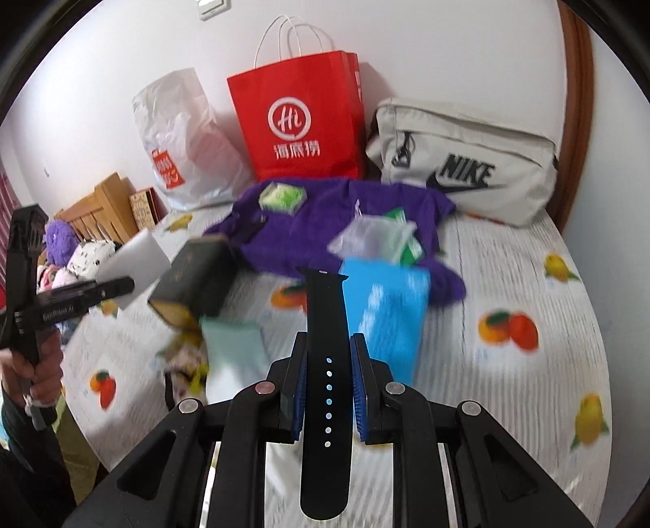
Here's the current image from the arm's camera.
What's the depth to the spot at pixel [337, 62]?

roughly 0.296 metres

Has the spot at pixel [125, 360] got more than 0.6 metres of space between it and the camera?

no

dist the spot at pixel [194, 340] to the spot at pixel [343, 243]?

roughly 0.237 metres

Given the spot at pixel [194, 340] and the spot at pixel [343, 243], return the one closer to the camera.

the spot at pixel [194, 340]

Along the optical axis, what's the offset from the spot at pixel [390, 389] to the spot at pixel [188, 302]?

roughly 0.168 metres

